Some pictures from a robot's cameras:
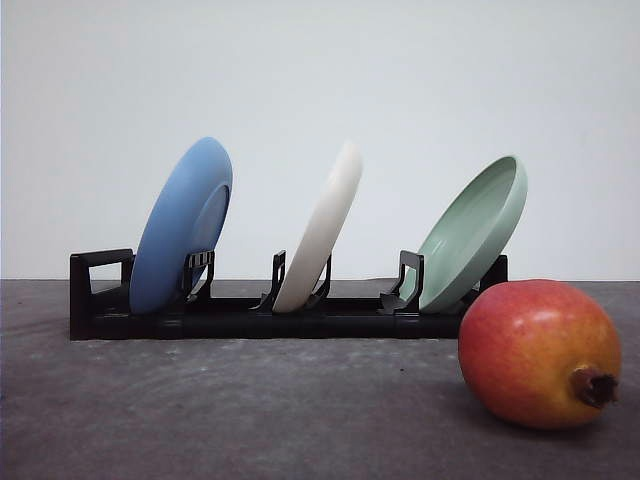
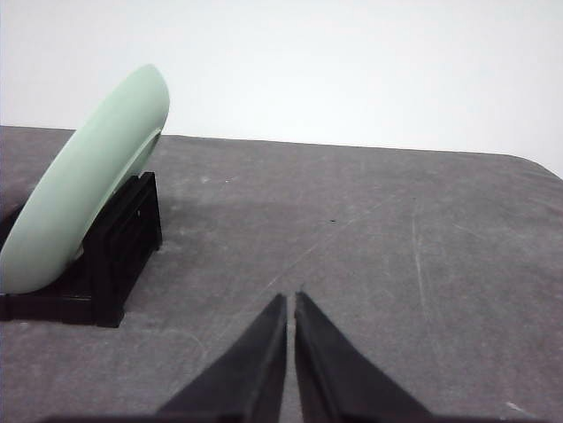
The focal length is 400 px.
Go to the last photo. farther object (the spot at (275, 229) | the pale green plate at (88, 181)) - the spot at (275, 229)
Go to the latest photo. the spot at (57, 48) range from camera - 66.3cm
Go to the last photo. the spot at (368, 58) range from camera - 66.2cm
